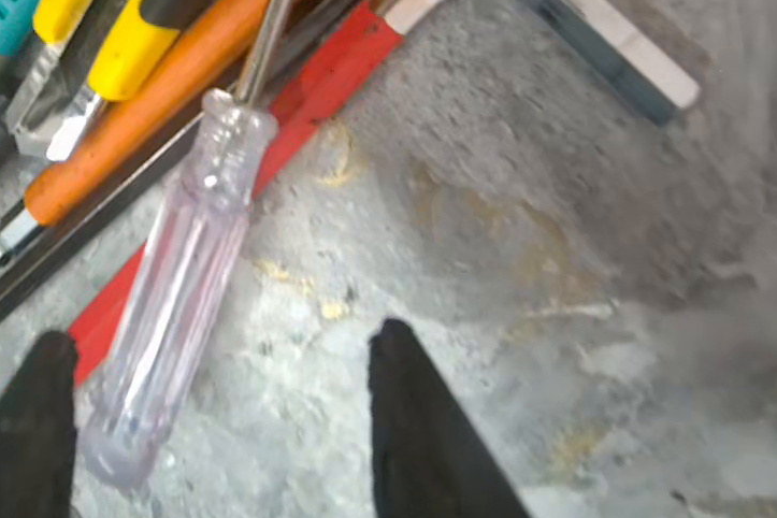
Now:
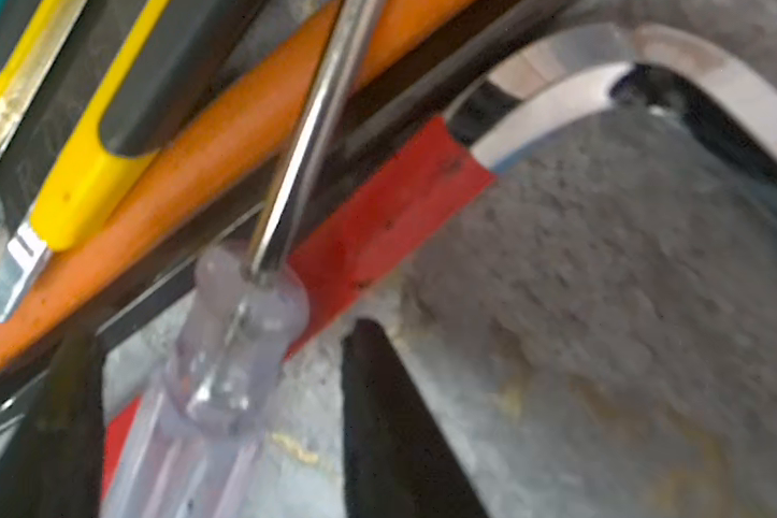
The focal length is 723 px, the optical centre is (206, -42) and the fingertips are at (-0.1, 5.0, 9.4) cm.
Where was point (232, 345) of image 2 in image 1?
[229, 144]
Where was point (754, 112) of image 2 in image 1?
out of view
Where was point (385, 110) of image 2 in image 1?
out of view
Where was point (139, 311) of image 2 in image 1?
[158, 163]
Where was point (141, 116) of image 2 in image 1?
out of view
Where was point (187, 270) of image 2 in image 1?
[194, 126]
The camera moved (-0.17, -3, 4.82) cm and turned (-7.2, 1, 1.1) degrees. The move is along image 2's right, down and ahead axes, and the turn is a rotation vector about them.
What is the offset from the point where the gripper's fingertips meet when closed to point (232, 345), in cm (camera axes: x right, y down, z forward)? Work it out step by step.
Same point in image 1: (229, 144)
Lens distortion: small
Corrected for the turn = (229, 144) rotated by (7.2, -1, -1.1) degrees = (219, 49)
Disparity in y = 49 − 345 = -296 px
Pixels from centre = 49 − (-42) = 91 px
Depth = (focal length × move down − pixels from centre × move ahead) ÷ disparity = (723 × (-3) − 91 × 4.82) ÷ (-296) = (-2169 − 438.62) ÷ (-296) = -2607.62 ÷ (-296) = 8.8 cm
Right of the camera ≈ 0.3 cm
Down from the camera ≈ 4.4 cm
From the fingertips = (right, down, depth) − fingertips = (0.3, 4.4, 8.8) − (-0.1, 5.0, 9.4) = (0.4, -0.6, -0.6) cm
Between the fingers? yes
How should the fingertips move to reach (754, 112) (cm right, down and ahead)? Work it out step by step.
Same point in image 1: out of view, so can't triangulate
Estimated depth ≈ 8.0 cm
Right of the camera = (x − centre x) × depth ÷ focal length = (754 − 206) × 8.0 ÷ 723 = 6.1 cm
Down from the camera = (y − centre y) × depth ÷ focal length = (112 − (-42)) × 8.0 ÷ 723 = 1.7 cm
From the fingertips = (right, down, depth) − fingertips = (6.1, 1.7, 8.0) − (-0.1, 5.0, 9.4) = (6.2, -3.3, -1.4) cm
Between the fingers? no
